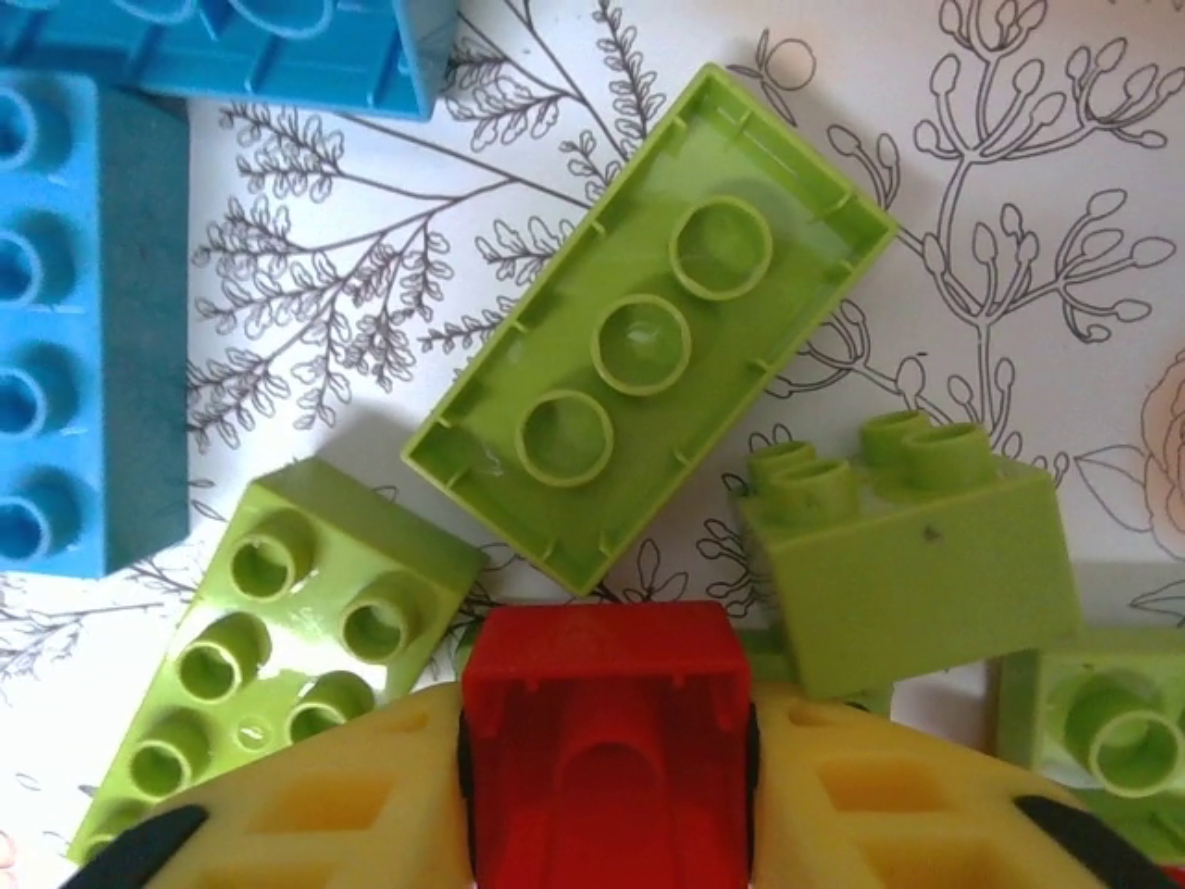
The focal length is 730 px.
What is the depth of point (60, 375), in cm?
9.0
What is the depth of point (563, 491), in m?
0.100
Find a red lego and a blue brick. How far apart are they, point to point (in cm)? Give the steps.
Red lego: pixel (606, 712), depth ≈ 7.8 cm
Blue brick: pixel (93, 158), depth ≈ 8.7 cm
Difference across the image ≈ 8.9 cm
Depth difference = 8.7 − 7.8 = 0.9 cm
Straight-line distance = √(difference across the image² + depth difference²) = √(8.9² + 0.9²) = 8.9 cm
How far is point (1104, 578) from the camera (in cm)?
10.9
